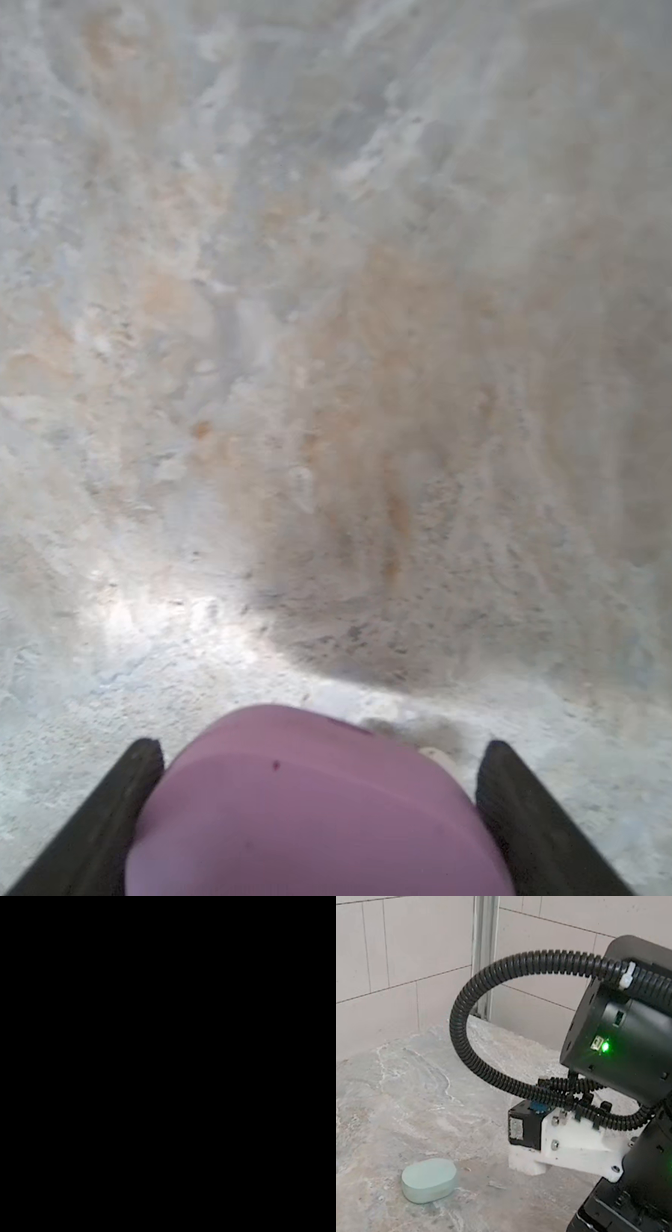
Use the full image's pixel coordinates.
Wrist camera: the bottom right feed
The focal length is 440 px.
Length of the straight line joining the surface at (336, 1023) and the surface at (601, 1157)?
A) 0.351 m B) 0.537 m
B)

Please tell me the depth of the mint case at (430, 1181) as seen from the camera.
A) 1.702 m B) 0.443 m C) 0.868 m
B)

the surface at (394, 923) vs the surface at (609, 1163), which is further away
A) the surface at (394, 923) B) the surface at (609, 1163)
A)

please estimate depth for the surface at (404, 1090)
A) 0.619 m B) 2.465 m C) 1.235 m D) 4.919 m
A)

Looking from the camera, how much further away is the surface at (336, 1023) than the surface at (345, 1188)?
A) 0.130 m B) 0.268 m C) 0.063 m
B)

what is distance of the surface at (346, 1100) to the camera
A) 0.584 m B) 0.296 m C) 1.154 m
A)

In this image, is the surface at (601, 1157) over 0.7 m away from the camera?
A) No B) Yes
A)

